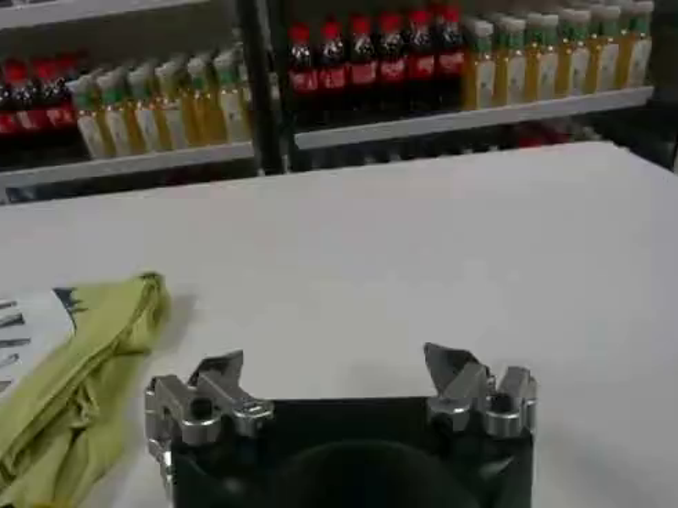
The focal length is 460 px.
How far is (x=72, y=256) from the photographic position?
503mm

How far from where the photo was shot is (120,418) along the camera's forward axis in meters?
0.28

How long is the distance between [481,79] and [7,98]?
116.1 centimetres

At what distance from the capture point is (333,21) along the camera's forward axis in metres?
1.11

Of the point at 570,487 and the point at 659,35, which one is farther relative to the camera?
the point at 659,35

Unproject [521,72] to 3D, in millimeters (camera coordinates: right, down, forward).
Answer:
(442, -441, 1129)

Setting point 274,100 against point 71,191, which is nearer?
point 274,100

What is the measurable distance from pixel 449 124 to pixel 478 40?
0.20 m

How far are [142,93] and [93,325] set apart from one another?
0.95 metres

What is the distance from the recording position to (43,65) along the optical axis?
43.16 inches

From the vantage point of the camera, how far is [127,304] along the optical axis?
346 millimetres

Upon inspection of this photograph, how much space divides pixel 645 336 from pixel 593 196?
0.24m

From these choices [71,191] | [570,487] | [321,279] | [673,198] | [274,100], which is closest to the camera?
[570,487]

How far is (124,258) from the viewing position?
482 mm

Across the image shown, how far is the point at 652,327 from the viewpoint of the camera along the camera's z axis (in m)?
0.31

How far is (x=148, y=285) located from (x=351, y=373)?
0.18 m

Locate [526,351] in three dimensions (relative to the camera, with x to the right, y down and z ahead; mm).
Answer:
(122, 64, 300)

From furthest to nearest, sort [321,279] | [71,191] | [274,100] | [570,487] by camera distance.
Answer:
[71,191], [274,100], [321,279], [570,487]

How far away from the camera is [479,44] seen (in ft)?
3.61

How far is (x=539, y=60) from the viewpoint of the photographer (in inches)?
43.90

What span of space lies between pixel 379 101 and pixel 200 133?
45.8 centimetres

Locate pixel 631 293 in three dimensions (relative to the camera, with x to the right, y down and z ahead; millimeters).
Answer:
(218, 30, 345)

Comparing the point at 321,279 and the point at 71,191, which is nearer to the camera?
the point at 321,279
